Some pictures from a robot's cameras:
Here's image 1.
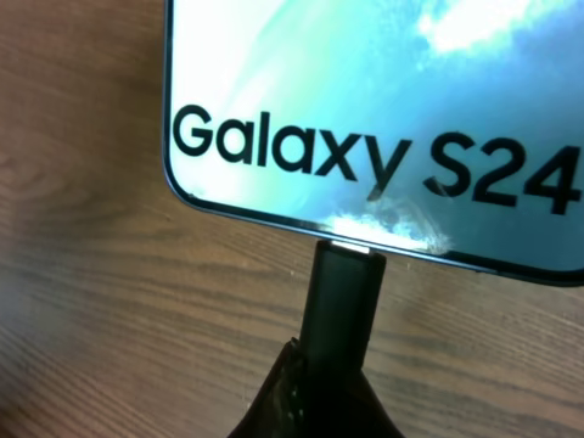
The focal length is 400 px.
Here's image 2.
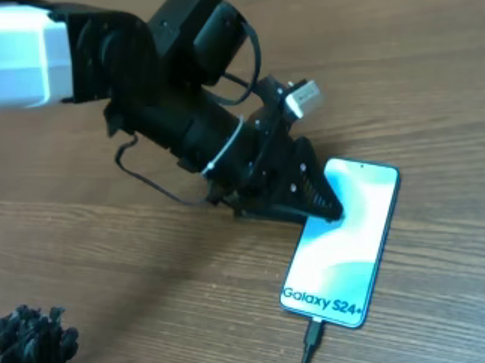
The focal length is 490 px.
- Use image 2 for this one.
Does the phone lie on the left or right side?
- Right.
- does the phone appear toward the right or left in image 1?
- Right.
